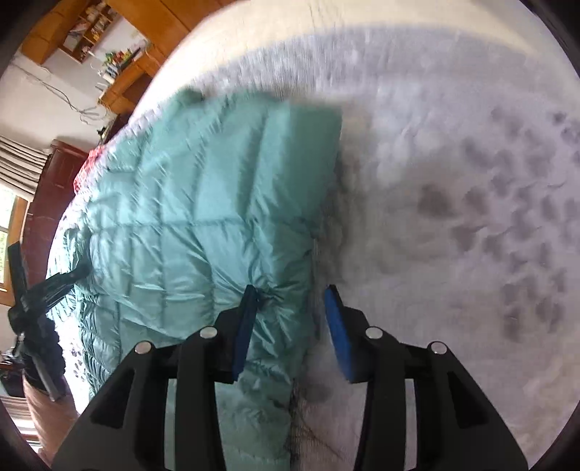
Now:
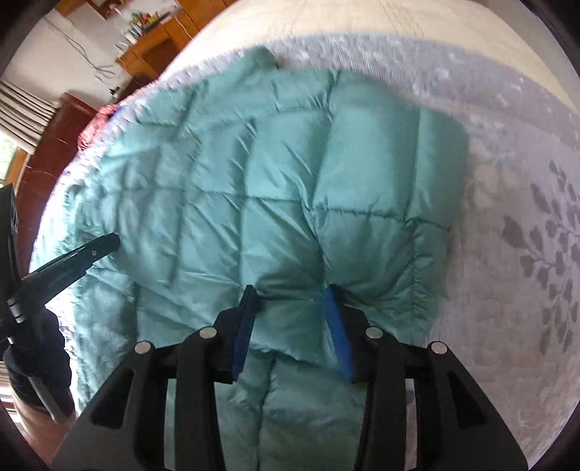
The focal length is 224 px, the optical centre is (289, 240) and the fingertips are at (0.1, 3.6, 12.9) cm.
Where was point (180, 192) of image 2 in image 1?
[131, 227]
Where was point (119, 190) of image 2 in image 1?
[98, 230]
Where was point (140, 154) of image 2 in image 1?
[110, 198]
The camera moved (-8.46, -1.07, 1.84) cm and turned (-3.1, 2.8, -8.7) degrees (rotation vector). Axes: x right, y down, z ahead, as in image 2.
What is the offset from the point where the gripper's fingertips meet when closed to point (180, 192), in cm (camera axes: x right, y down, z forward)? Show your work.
Same point in image 1: (131, 227)
Lens distortion: too large to triangulate
Depth ≈ 17.3 cm
Right of the camera ≈ -9.3 cm
Down from the camera ≈ -4.1 cm
Offset = (right, down, depth) - fingertips = (-9.3, -4.1, 17.3) - (0.1, 3.6, 12.9) = (-9.4, -7.7, 4.4) cm
Between the fingers? no
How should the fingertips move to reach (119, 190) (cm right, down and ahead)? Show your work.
Same point in image 1: (98, 230)
Lens distortion: too large to triangulate
Depth ≈ 21.7 cm
Right of the camera ≈ -21.5 cm
Down from the camera ≈ -6.4 cm
Offset = (right, down, depth) - fingertips = (-21.5, -6.4, 21.7) - (0.1, 3.6, 12.9) = (-21.6, -10.0, 8.8) cm
Between the fingers? no
